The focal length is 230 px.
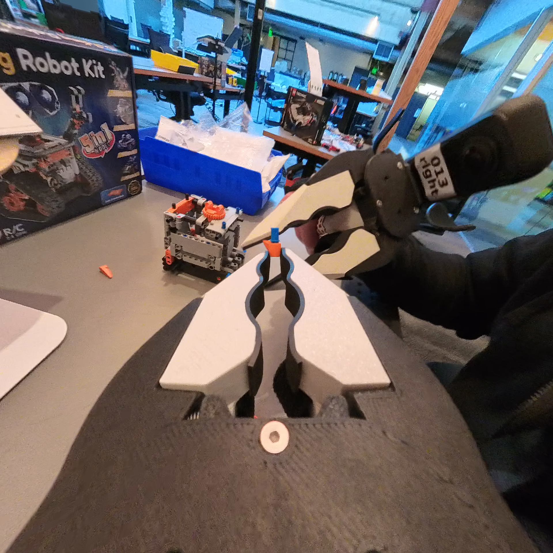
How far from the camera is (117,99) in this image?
14.26 inches

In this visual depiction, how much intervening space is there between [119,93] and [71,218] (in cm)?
21.2

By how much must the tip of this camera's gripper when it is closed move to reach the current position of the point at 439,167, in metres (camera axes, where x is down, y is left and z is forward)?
(-0.065, -0.121, 0.020)

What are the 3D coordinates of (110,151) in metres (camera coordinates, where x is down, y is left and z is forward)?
(-0.209, 0.278, 0.388)

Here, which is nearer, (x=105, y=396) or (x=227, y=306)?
(x=105, y=396)

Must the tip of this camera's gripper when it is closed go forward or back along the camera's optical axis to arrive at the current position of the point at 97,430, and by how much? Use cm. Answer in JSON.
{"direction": "back", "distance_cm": 9.8}

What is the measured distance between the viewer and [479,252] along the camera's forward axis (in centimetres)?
33.9

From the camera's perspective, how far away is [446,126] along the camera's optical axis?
449.6 cm

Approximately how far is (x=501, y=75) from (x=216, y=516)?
5472 millimetres

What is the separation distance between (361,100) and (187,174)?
2641mm

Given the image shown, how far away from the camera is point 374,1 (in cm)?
494.4

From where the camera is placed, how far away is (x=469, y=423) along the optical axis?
24.6cm

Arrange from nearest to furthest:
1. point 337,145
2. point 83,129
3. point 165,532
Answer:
point 165,532
point 83,129
point 337,145

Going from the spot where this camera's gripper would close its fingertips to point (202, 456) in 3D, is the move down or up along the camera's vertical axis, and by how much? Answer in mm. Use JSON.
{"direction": "down", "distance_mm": 51}

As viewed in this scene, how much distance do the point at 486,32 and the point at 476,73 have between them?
0.70 m

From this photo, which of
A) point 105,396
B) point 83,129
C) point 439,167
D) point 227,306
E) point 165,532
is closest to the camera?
point 165,532

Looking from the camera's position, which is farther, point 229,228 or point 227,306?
point 229,228

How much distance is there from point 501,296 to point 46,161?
627 mm

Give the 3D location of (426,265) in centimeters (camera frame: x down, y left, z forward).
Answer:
(-1.5, -20.9, 32.5)

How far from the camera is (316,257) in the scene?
0.561 ft

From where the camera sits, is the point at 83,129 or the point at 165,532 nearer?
the point at 165,532

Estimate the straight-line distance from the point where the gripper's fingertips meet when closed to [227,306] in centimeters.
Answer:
7.0

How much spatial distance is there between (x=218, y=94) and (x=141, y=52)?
1943 mm

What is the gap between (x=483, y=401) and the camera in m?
0.25

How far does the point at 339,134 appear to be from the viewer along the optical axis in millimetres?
2094

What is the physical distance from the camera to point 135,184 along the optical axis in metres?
0.47

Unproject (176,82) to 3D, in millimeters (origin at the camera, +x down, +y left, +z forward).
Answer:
(-1845, 948, 2210)
